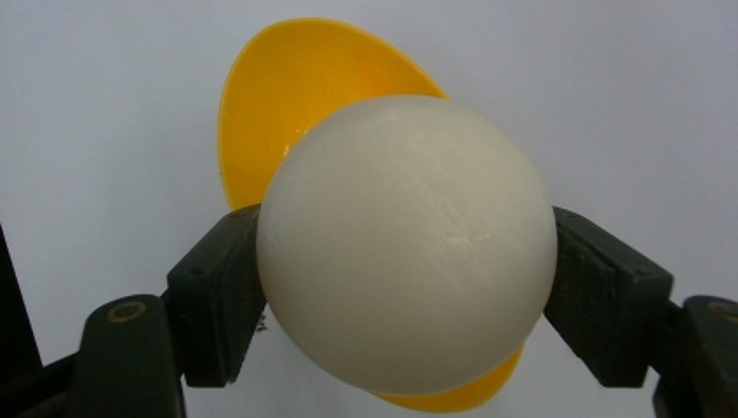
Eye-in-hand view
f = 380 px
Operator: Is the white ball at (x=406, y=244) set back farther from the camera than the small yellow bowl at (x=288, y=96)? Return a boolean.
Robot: false
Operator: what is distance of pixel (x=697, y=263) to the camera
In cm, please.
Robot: roughly 15.4 cm
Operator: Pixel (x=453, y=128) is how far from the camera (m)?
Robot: roughly 0.077 m
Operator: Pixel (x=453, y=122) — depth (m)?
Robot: roughly 0.078 m
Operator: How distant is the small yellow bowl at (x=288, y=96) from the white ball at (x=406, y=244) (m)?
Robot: roughly 0.087 m
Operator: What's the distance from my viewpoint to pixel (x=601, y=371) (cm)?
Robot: roughly 7.1 cm
